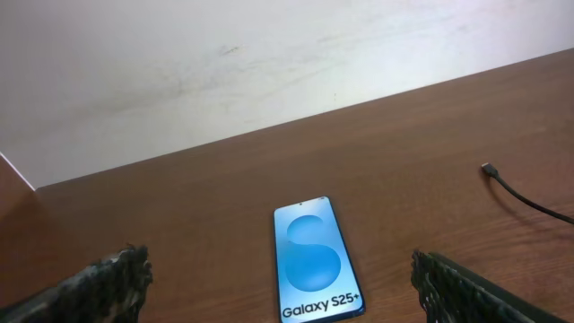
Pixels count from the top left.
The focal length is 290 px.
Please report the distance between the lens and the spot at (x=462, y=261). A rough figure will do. Roughly 26 centimeters from the viewpoint.
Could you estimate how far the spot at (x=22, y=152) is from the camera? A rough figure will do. It's 62 centimeters away.
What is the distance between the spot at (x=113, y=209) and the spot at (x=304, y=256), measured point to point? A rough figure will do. It comes to 37 centimeters.
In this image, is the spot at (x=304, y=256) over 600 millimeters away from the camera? No
